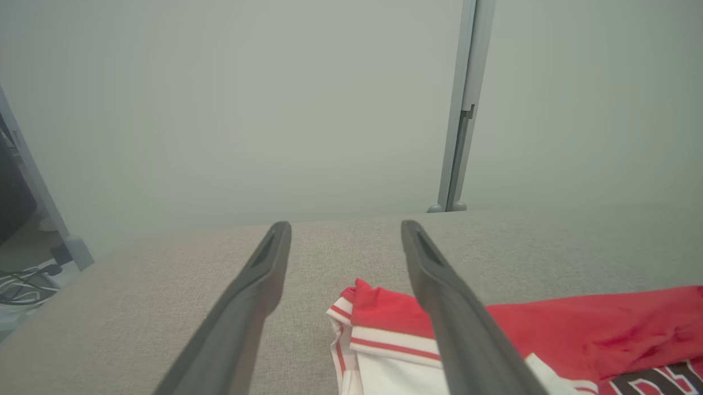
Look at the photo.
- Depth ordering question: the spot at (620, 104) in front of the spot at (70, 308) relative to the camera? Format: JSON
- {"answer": false}
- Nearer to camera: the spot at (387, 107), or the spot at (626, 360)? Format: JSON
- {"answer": "spot at (626, 360)"}
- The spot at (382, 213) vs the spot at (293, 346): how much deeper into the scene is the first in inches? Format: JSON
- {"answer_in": 21.4}
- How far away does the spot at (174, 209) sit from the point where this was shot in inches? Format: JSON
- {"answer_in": 27.2}
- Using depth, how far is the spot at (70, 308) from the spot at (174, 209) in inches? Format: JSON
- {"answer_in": 17.2}
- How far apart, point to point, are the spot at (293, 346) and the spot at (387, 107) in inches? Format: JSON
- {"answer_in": 22.3}
